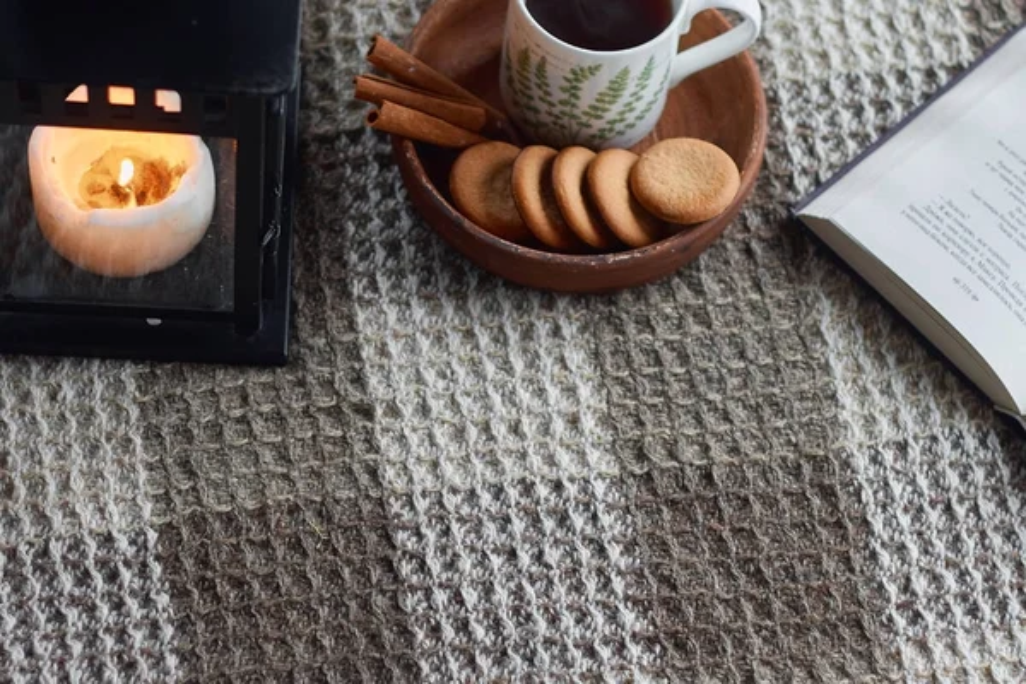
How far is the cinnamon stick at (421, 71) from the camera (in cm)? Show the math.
Endpoints: (374, 35), (491, 110)
True span ≈ 6.5 cm
Apparent span = sqrt((491 - 374)^2 + (110 - 35)^2) = 139 px
Focal length ≈ 2280 px
Distance from the camera = focal length * true span / apparent span = 2280 * 6.5 / 139 = 106.6 cm
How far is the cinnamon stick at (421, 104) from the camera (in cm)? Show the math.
Endpoints: (353, 83), (488, 122)
True span ≈ 6.5 cm
Apparent span = sqrt((488 - 353)^2 + (122 - 83)^2) = 141 px
Distance from the camera = focal length * true span / apparent span = 2280 * 6.5 / 141 = 105.1 cm
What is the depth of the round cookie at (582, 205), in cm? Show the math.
Endpoints: (573, 146), (594, 249)
True span ≈ 4.8 cm
Apparent span = sqrt((594 - 573)^2 + (249 - 146)^2) = 105 px
Distance from the camera = focal length * true span / apparent span = 2280 * 4.8 / 105 = 104.2 cm
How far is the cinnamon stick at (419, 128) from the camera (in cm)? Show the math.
Endpoints: (371, 111), (478, 143)
True span ≈ 5.1 cm
Apparent span = sqrt((478 - 371)^2 + (143 - 111)^2) = 112 px
Distance from the camera = focal length * true span / apparent span = 2280 * 5.1 / 112 = 103.8 cm
